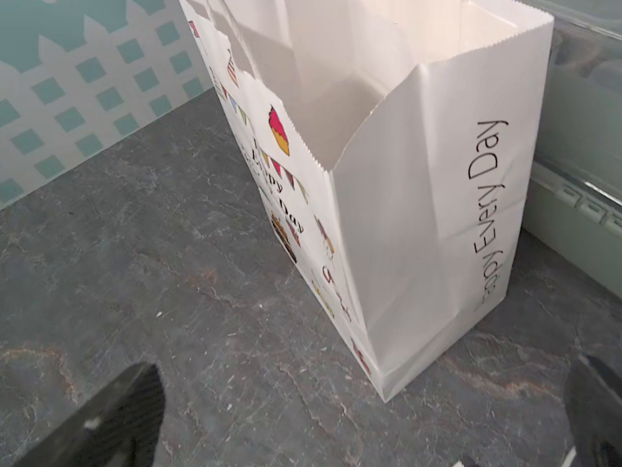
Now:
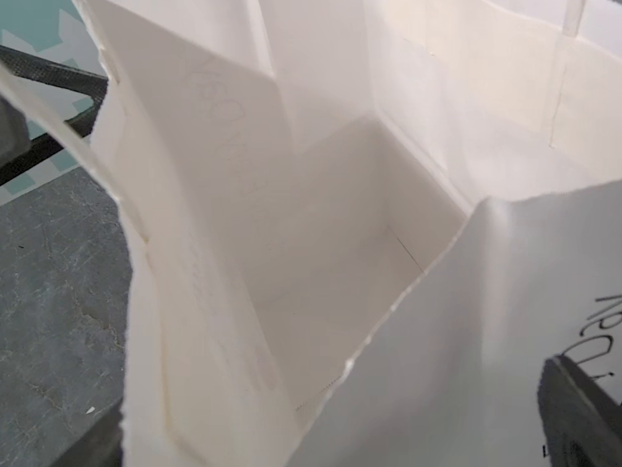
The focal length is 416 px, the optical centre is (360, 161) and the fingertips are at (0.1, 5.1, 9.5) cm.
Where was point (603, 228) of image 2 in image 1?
[471, 79]
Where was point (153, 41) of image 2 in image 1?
[221, 29]
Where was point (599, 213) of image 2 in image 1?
[468, 70]
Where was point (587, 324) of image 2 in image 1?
[478, 142]
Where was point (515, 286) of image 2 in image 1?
[437, 112]
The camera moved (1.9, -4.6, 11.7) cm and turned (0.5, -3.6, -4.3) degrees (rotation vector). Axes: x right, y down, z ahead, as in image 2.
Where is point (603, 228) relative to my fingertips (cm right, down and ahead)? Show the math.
Match in image 1: (471, 79)
Lens distortion: small, but non-square pixels can throw off triangulation
Estimated depth ~ 8.7 cm
Right of the camera = (x - centre x) * depth / focal length = (603 - 360) * 8.7 / 416 = 5.1 cm
Down from the camera = (y - centre y) * depth / focal length = (228 - 161) * 8.7 / 416 = 1.4 cm
Offset = (right, down, depth) - fingertips = (5.1, 1.4, 8.7) - (0.1, 5.1, 9.5) = (5.0, -3.7, -0.8) cm
If I closed now, would that point be between the fingertips? no
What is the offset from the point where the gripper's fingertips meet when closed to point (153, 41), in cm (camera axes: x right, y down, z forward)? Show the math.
Match in image 1: (221, 29)
Lens distortion: small
Without the rotation = (221, 29) rotated by (-0.5, 3.6, 4.3) degrees = (260, 26)
Parallax in x = 260 - 153 = 107 px
Pixels from centre = 260 - 360 = -100 px
Depth = (focal length * move right - pixels from centre * move ahead) / parallax = (416 * 1.9 - (-100) * 11.7) / 107 = (790.4 - (-1170)) / 107 = 1960.4 / 107 = 18.3 cm
Right of the camera ~ -9.1 cm
Down from the camera ~ -4.9 cm
Offset = (right, down, depth) - fingertips = (-9.1, -4.9, 18.3) - (0.1, 5.1, 9.5) = (-9.2, -10.0, 8.8) cm
If I closed now, would that point be between the fingertips? no
